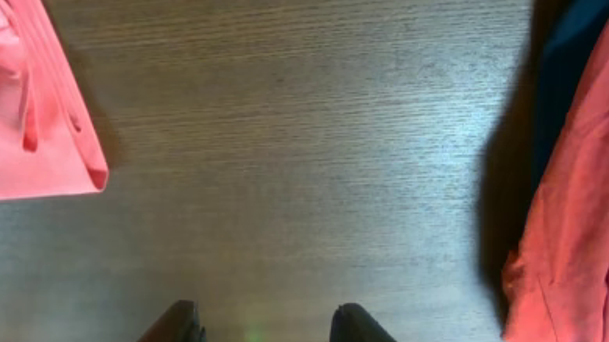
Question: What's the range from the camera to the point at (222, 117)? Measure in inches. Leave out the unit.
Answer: 10

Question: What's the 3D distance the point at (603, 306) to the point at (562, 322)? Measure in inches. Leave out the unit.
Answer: 1

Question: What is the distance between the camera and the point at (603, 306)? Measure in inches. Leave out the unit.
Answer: 12

